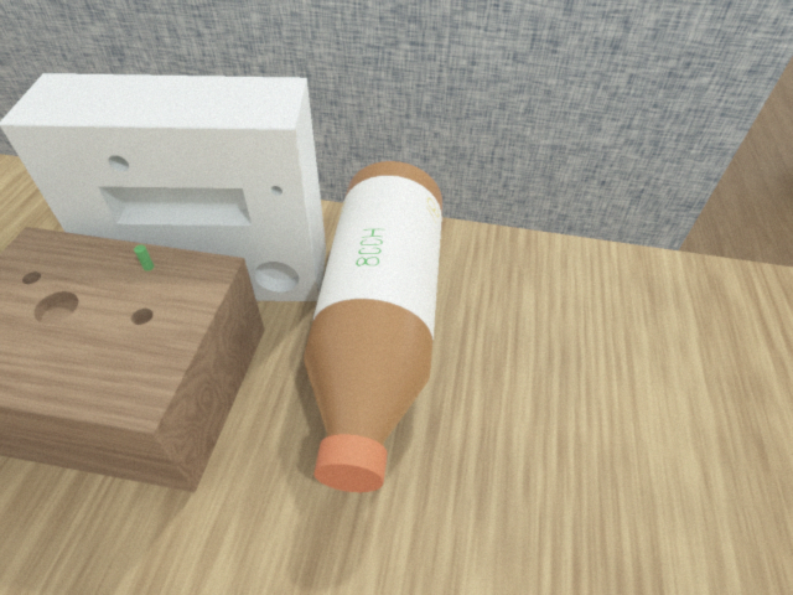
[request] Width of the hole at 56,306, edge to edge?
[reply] about 1.9cm
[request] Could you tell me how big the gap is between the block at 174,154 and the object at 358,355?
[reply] about 0.8cm
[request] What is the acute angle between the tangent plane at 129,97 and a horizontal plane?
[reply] about 0 degrees
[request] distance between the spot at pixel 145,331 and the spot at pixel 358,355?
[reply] about 9.7cm
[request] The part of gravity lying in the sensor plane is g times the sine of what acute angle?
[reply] about 41 degrees
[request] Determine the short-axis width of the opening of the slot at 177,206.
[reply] about 2.5cm
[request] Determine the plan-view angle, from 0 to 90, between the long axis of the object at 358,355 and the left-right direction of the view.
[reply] about 84 degrees
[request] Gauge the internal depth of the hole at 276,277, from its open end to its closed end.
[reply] about 1.0cm
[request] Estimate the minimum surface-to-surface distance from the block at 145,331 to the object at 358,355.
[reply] about 3.6cm
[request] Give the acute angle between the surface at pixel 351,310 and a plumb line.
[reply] about 75 degrees
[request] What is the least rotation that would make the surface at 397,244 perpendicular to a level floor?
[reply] about 74 degrees
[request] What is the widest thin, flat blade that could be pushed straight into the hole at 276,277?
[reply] about 2.6cm
